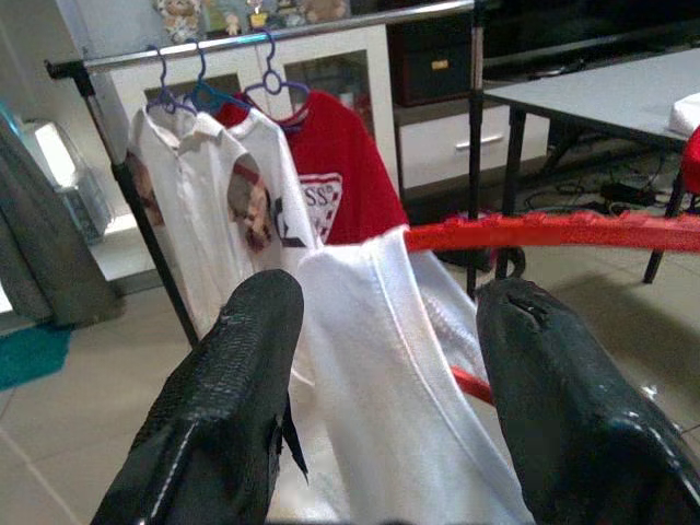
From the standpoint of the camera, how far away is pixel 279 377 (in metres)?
0.074

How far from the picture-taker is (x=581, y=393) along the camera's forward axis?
0.199 feet

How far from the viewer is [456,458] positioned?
0.137 metres

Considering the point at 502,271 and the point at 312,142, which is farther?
the point at 502,271

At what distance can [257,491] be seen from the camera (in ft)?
0.223

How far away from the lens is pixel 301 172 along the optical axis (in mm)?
802

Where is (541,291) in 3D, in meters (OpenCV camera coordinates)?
(0.036, 0.005, 0.084)

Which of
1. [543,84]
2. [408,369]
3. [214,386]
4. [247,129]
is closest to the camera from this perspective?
[214,386]

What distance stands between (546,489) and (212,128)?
71.3 centimetres

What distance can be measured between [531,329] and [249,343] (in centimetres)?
4.6

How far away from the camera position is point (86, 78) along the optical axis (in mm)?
672

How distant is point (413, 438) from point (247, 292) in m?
0.087

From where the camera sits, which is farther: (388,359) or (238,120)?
(238,120)

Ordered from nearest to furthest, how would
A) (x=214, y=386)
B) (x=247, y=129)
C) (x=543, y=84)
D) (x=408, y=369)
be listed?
(x=214, y=386)
(x=408, y=369)
(x=247, y=129)
(x=543, y=84)

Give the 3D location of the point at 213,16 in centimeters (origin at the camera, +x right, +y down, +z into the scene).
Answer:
(-39.6, -70.8, 126.1)

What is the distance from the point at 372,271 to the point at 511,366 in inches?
2.89

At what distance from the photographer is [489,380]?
0.092 metres

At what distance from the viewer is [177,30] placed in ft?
4.102

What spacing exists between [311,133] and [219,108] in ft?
0.515

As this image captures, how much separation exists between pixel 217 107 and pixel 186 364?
29.68 inches

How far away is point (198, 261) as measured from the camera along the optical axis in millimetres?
865

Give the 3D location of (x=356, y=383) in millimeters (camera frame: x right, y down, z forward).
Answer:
(1, 42, 156)

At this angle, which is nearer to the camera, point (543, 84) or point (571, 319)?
point (571, 319)
